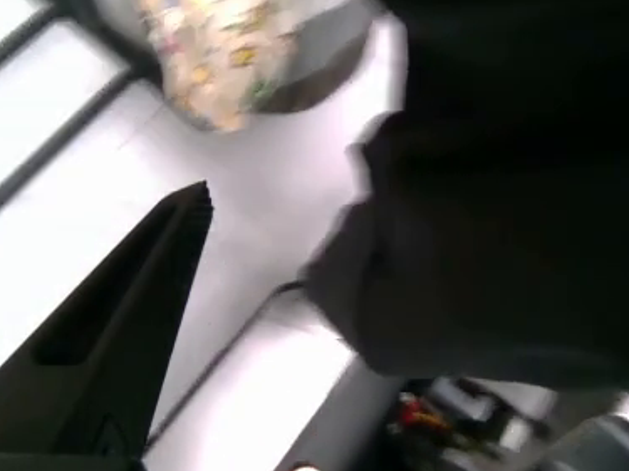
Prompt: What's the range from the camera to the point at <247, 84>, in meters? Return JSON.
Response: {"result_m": 0.439}

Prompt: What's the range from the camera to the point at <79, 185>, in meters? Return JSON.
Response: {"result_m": 0.773}

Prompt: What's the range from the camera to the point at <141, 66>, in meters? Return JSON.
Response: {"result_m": 0.809}

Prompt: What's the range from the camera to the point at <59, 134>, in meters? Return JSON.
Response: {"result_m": 0.786}

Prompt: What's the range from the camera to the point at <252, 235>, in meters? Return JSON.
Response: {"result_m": 0.786}

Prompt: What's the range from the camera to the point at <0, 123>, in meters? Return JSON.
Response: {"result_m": 0.780}

